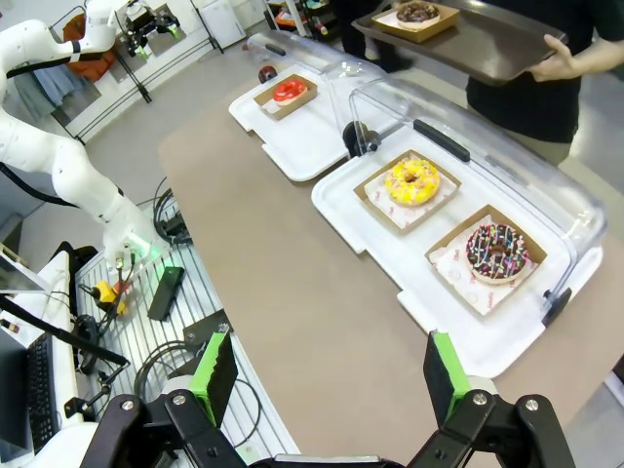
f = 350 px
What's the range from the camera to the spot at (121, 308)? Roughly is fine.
Around 880 millimeters.
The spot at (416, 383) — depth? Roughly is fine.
About 438 millimeters from the camera.
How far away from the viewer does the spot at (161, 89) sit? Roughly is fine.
Maybe 3552 millimeters.
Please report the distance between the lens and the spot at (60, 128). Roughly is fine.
Looks like 3210 millimeters.
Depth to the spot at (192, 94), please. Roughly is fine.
It's 3125 millimeters away.
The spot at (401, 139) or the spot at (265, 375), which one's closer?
The spot at (265, 375) sits closer.
